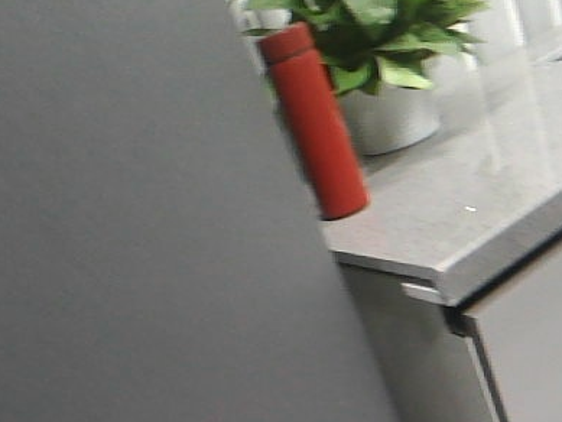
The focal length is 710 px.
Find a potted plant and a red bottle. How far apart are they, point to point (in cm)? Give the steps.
Potted plant: at (377, 32), depth ≈ 96.0 cm
Red bottle: at (320, 120), depth ≈ 86.0 cm
Offset in the image plane ≈ 16.3 cm
Depth offset = 96.0 − 86.0 = 10.0 cm
Distance = √(offset in the image plane² + depth offset²) = √(16.3² + 10.0²) = 19.1 cm
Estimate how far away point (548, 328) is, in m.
0.783
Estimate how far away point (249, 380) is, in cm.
53.3
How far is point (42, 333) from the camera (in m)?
0.398
